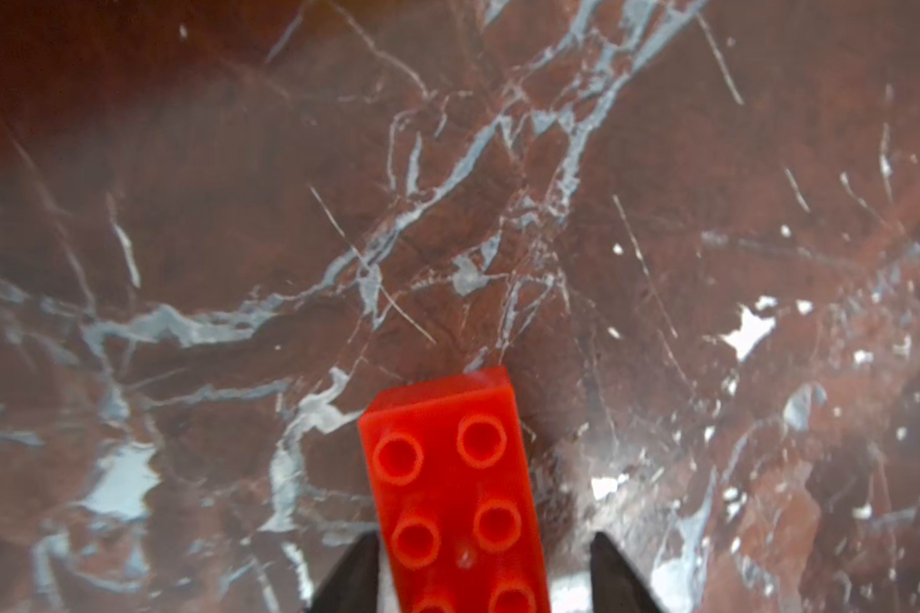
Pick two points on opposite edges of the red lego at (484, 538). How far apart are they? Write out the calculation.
True span ≈ 2.9 cm
Opposite edges: (389, 558), (538, 527)
Apparent span = √((538 - 389)² + (558 - 527)²) = 152 px
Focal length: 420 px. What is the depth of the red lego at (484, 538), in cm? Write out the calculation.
Depth = focal length × true span / apparent span = 420 × 2.9 / 152 = 8.0 cm
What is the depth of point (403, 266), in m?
0.099
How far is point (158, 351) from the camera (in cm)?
10.0
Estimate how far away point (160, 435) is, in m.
0.102
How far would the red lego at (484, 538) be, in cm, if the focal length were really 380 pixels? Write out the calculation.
Depth = focal length × true span / apparent span = 380 × 2.9 / 152 = 7.2 cm
